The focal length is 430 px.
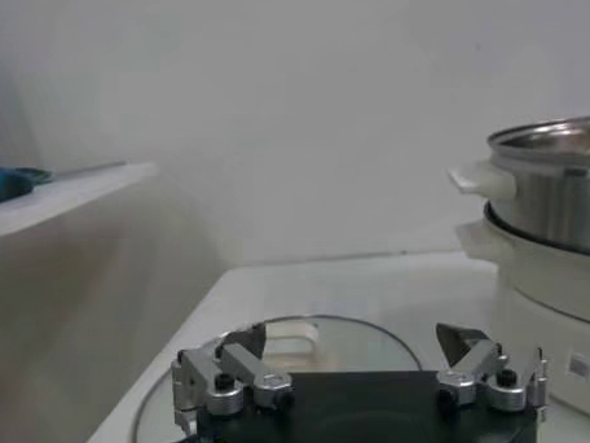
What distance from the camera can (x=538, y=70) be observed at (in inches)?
24.46

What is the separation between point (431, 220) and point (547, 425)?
1.382 ft

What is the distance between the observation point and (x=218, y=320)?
59.2 centimetres

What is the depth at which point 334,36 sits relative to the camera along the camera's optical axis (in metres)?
0.662

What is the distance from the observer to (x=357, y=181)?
2.346 feet

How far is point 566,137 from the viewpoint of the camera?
1.487 feet

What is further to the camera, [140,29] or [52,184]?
[140,29]

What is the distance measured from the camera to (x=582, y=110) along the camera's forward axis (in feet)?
2.049

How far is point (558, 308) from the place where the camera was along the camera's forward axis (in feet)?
1.056

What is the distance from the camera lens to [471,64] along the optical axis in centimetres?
63.6

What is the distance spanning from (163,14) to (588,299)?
0.701m

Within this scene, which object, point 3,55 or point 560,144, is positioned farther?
point 3,55

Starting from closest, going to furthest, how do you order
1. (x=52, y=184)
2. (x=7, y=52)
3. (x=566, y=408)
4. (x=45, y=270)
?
(x=566, y=408), (x=52, y=184), (x=7, y=52), (x=45, y=270)

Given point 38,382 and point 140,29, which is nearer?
point 140,29

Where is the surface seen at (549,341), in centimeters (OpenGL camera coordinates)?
(21.0, -9.9, -33.1)

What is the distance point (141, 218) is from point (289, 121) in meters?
0.326

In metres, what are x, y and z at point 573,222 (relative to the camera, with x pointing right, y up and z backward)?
(0.202, 0.000, -0.290)

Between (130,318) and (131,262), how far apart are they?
118mm

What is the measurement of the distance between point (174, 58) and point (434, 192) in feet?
1.576

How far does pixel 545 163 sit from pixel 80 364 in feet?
3.072

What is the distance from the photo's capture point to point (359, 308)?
0.567 m

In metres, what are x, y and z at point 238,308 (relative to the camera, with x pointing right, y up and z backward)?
(-0.080, -0.126, -0.619)

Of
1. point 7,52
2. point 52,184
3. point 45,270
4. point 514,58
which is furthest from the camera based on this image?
point 45,270
